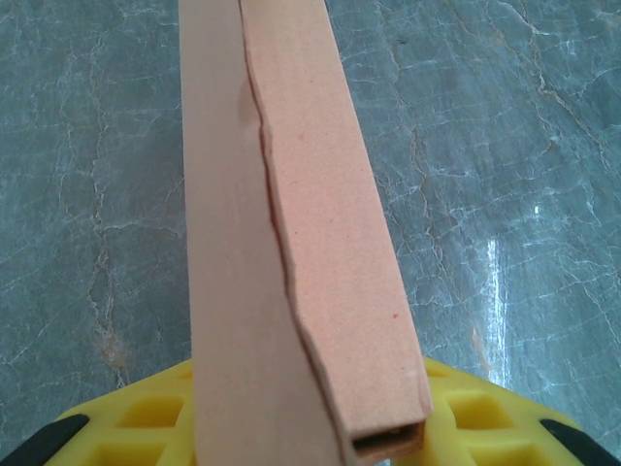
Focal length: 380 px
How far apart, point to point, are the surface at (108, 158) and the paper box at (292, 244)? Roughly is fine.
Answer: 0.18 meters
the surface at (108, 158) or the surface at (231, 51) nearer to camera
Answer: The surface at (231, 51)
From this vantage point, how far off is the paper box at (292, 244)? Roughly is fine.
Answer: 0.06 meters
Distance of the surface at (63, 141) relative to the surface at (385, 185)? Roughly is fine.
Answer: 0.18 meters
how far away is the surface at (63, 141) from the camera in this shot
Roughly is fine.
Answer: 0.21 meters
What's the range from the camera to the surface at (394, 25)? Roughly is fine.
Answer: 0.25 meters
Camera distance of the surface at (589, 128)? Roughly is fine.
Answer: 0.22 meters
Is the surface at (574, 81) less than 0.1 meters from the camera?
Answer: No
